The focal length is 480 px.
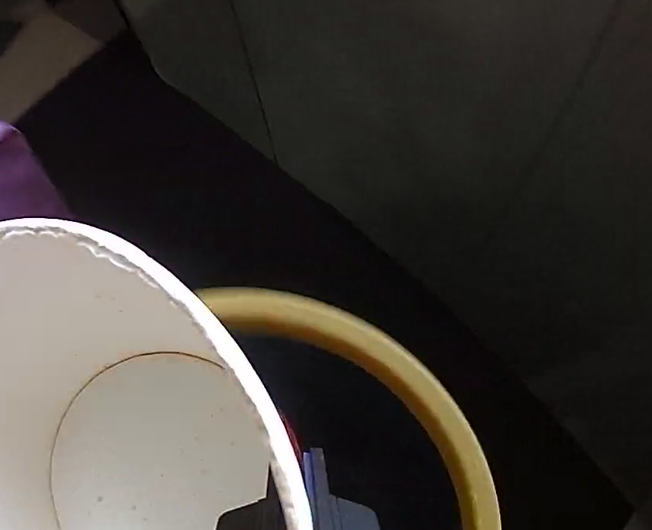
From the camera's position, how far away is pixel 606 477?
0.683m

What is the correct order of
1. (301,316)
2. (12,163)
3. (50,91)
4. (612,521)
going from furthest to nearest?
(50,91), (612,521), (12,163), (301,316)

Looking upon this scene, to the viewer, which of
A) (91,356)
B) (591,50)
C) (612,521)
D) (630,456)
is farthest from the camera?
(612,521)

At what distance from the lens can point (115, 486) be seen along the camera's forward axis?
142 mm

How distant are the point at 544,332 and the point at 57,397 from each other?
579mm

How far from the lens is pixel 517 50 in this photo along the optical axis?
0.308 metres

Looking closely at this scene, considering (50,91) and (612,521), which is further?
(50,91)

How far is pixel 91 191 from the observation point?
3.037 ft

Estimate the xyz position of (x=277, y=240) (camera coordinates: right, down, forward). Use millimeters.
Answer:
(-85, -43, 851)

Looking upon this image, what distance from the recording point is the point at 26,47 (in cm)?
116.1

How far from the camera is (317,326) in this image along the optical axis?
0.188 metres

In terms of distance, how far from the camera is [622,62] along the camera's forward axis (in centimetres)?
24.1

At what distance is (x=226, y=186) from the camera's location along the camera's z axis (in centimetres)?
89.6

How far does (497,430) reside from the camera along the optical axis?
0.728m

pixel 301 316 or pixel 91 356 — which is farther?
pixel 301 316

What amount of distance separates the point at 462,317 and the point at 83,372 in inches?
27.29

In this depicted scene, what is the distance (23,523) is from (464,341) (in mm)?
732

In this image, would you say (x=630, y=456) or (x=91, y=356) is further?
(x=630, y=456)

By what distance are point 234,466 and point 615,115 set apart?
318 millimetres

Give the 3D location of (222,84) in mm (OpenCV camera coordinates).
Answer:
(-172, -323, 786)

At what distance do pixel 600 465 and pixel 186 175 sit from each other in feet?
3.093

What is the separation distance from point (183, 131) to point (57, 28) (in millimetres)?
709

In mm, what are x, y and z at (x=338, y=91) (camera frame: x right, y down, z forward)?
(17, -212, 558)
